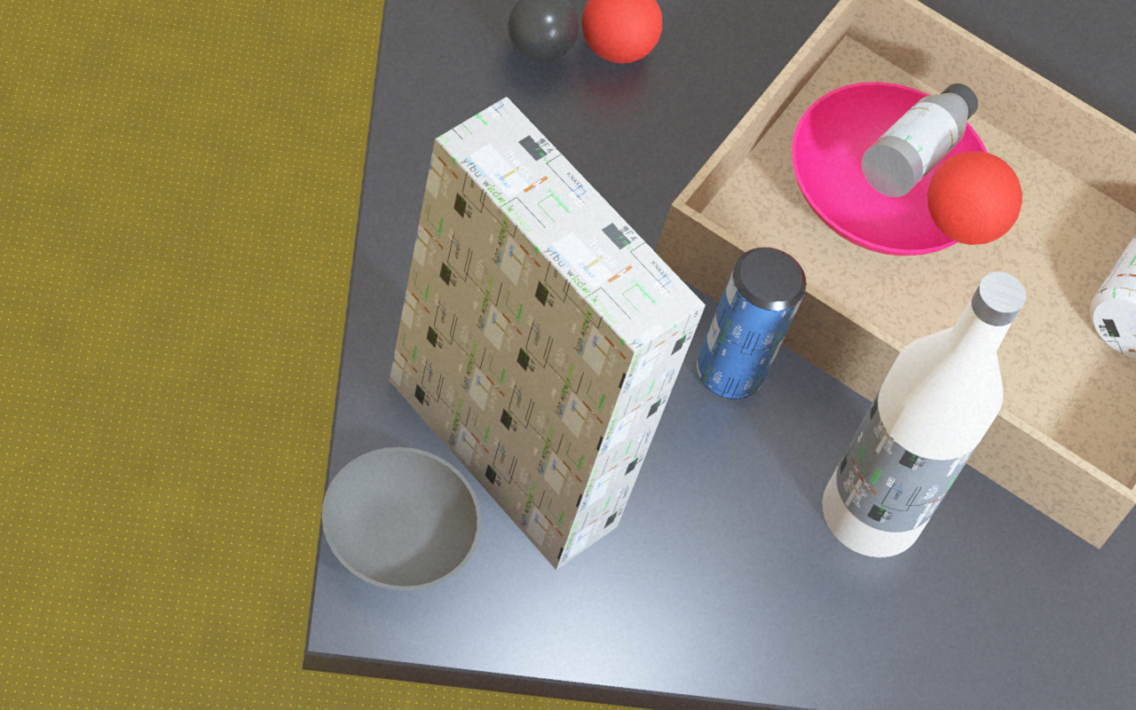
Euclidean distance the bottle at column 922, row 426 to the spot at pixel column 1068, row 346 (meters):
0.32
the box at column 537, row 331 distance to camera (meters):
1.47
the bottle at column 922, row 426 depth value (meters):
1.54
